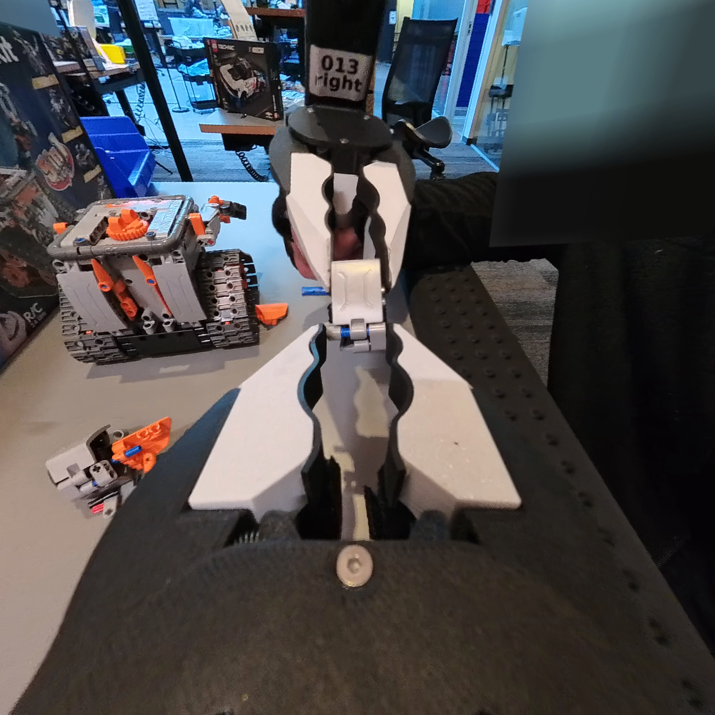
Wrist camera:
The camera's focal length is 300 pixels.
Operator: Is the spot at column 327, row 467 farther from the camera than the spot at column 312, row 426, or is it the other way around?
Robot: Looks like the spot at column 327, row 467.
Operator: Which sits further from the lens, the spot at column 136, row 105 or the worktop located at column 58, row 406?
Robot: The spot at column 136, row 105 is the more distant one.
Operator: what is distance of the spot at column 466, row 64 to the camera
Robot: It's roughly 151.7 inches from the lens.
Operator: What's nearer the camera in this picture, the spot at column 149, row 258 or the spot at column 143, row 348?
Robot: The closer one is the spot at column 149, row 258.
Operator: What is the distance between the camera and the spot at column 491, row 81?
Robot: Roughly 133.1 inches.
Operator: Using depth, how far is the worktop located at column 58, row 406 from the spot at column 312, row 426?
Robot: Approximately 11.9 inches.
